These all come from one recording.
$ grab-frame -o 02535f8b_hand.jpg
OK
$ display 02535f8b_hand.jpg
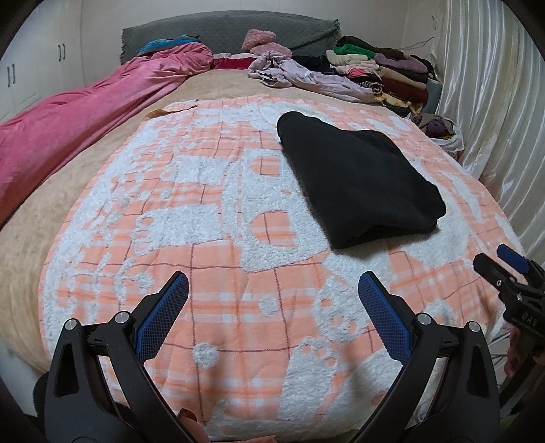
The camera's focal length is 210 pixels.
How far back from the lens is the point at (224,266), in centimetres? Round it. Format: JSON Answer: {"estimate_cm": 19}
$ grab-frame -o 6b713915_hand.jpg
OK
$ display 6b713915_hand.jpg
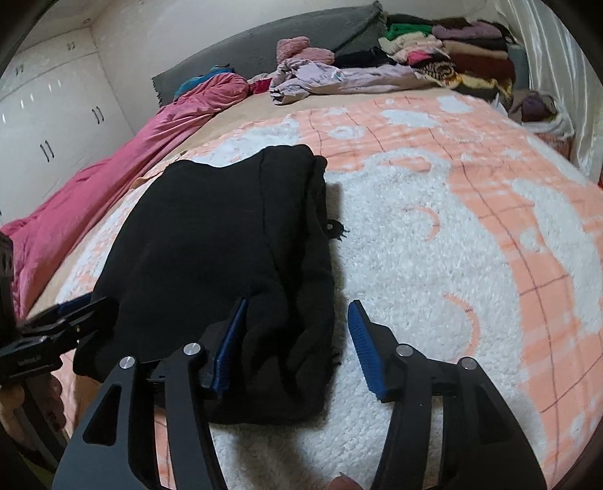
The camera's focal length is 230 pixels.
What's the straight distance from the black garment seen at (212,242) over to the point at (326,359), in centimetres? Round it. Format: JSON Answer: {"estimate_cm": 9}
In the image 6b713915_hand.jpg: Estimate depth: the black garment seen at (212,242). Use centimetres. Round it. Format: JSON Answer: {"estimate_cm": 13}
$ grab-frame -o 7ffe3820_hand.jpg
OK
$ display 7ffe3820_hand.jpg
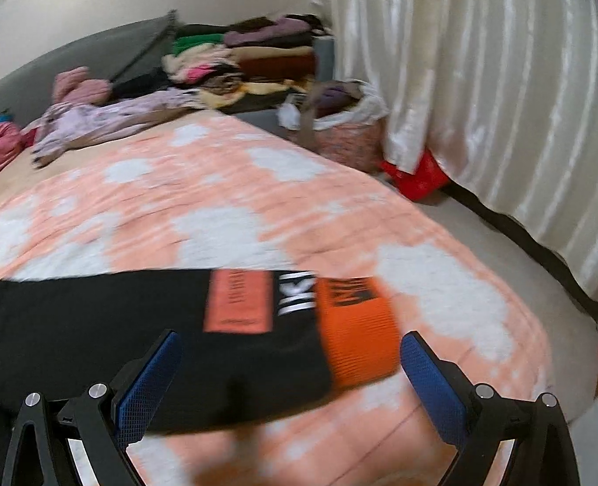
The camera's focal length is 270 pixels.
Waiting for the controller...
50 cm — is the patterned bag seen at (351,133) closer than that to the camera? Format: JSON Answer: {"estimate": false}
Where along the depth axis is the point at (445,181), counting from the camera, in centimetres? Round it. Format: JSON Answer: {"estimate_cm": 124}
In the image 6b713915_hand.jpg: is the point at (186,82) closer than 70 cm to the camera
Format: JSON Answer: {"estimate": false}
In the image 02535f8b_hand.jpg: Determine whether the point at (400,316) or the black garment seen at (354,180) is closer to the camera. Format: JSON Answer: {"estimate": "point at (400,316)"}
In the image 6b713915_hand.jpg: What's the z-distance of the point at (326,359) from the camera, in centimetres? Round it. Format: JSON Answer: {"estimate_cm": 10}
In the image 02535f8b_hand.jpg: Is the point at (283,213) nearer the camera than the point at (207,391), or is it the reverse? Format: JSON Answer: {"estimate": "point at (207,391)"}
